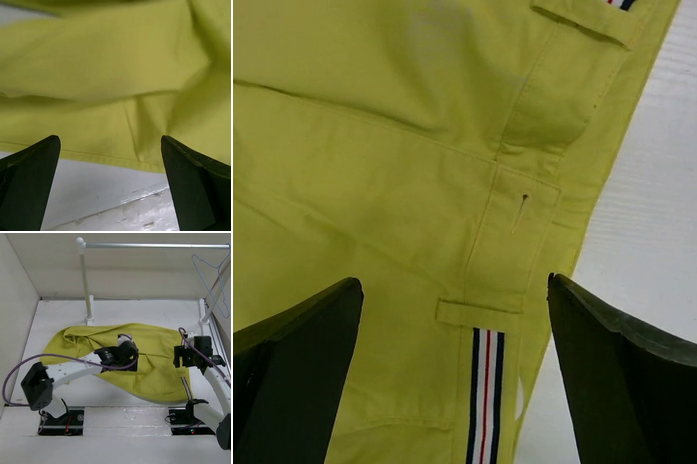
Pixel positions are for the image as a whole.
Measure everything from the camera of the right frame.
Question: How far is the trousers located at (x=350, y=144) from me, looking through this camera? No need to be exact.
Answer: 205 millimeters

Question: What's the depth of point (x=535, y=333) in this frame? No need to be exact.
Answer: 235 millimeters

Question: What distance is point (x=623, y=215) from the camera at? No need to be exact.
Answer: 230 millimeters

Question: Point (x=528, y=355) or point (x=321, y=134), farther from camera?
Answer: point (x=528, y=355)

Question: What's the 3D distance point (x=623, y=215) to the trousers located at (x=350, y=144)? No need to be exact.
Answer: 164 millimeters

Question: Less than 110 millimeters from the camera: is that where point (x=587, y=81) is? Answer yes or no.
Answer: no

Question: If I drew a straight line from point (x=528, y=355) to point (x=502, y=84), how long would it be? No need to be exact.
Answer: 159 millimeters

